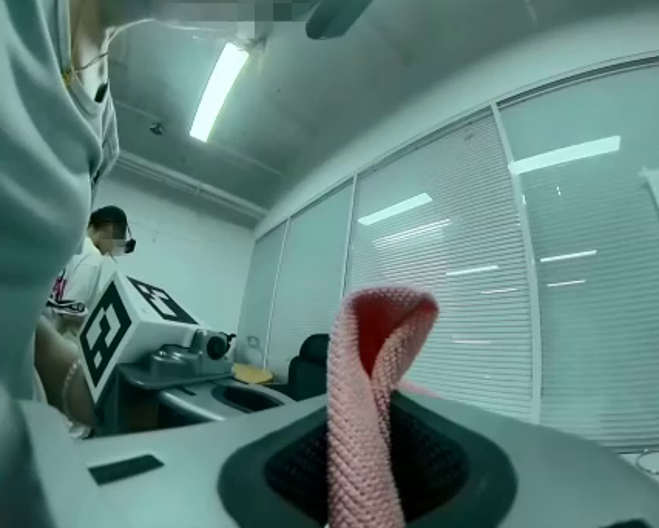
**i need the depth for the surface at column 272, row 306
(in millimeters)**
2268 mm

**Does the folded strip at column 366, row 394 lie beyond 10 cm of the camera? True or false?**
false

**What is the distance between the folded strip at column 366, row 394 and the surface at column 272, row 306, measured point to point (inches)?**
90.2 in

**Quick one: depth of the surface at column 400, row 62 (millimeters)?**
1655 mm

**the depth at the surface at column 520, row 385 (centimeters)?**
57.2 cm

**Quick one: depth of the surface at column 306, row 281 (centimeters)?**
188.2 cm

